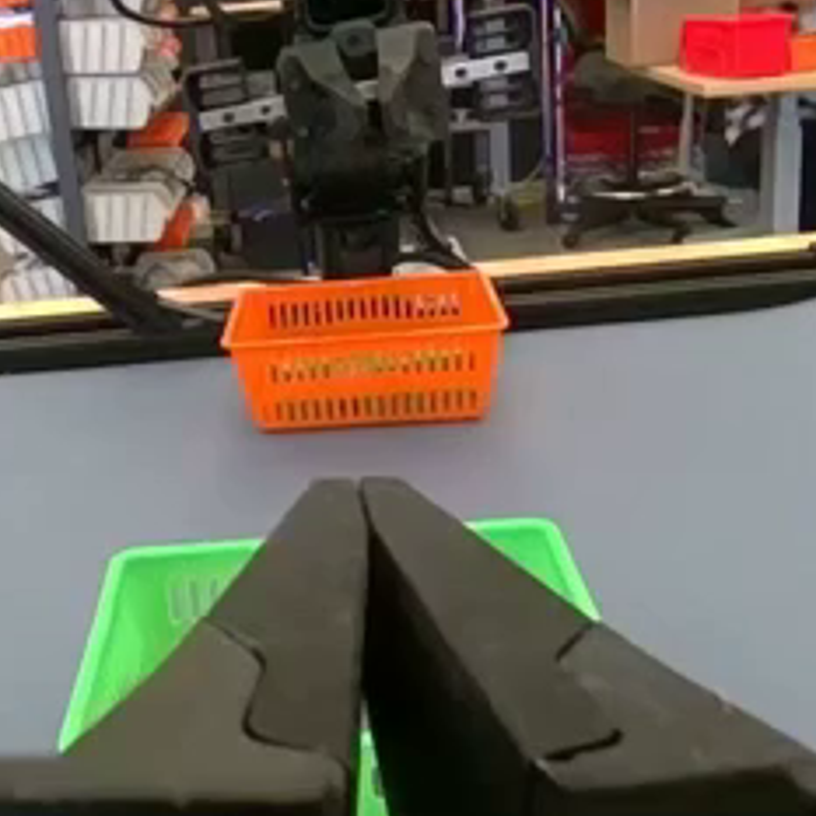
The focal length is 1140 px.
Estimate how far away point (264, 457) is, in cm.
59.7
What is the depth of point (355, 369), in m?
0.601
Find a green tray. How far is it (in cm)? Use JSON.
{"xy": [155, 597], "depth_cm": 38.7}
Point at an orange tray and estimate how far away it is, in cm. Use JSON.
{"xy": [358, 351], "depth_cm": 59.6}
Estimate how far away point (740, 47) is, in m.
2.429
